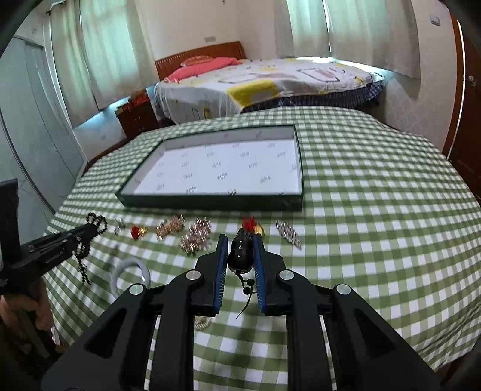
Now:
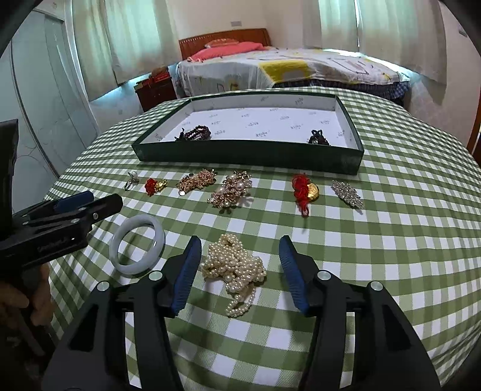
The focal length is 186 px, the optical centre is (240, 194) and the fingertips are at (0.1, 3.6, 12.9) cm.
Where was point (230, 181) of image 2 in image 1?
[193, 229]
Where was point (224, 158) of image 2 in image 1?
[189, 205]
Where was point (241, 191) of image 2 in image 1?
[201, 238]
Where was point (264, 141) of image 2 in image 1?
[217, 195]
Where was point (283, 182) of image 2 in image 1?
[236, 225]
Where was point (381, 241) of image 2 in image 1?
[317, 272]
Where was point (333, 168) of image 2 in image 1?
[280, 207]
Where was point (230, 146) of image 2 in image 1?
[192, 198]
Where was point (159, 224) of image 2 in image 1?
[144, 265]
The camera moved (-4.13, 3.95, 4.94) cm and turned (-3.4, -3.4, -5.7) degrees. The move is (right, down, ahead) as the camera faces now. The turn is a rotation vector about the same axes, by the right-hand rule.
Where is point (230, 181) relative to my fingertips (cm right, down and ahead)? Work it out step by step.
Match in image 1: (193, 229)
Lens distortion: small
With the camera's turn undone = (193, 229) rotated by (3.4, 3.4, 5.7) degrees = (202, 213)
Disparity in y = 213 - 181 = 32 px
Pixels from centre = 213 - 194 = 19 px
Depth = (focal length · move down - pixels from centre · move ahead) / disparity = (186 · 3.95 - 19 · 4.94) / 32 = (734.7 - 93.86) / 32 = 640.84 / 32 = 20.0 cm
Right of the camera = (x - centre x) · depth / focal length = (230 - 240) · 20.0 / 186 = -1.1 cm
Down from the camera = (y - centre y) · depth / focal length = (181 - 194) · 20.0 / 186 = -1.4 cm
Offset = (right, down, depth) - fingertips = (-1.1, -1.4, 20.0) - (0.1, 3.6, 12.9) = (-1.2, -5.0, 7.1) cm
If I closed now, would that point be between the fingertips? no
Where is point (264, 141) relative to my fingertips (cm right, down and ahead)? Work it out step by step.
Match in image 1: (217, 195)
Lens distortion: small
With the camera's turn undone = (217, 195) rotated by (3.4, 3.4, 5.7) degrees = (229, 182)
Disparity in y = 182 - 141 = 41 px
Pixels from centre = 182 - 194 = -12 px
Depth = (focal length · move down - pixels from centre · move ahead) / disparity = (186 · 3.95 - (-12) · 4.94) / 41 = (734.7 - (-59.28)) / 41 = 793.98 / 41 = 19.4 cm
Right of the camera = (x - centre x) · depth / focal length = (264 - 240) · 19.4 / 186 = 2.5 cm
Down from the camera = (y - centre y) · depth / focal length = (141 - 194) · 19.4 / 186 = -5.5 cm
Offset = (right, down, depth) - fingertips = (2.5, -5.5, 19.4) - (0.1, 3.6, 12.9) = (2.4, -9.1, 6.5) cm
If I closed now, would that point be between the fingertips? no
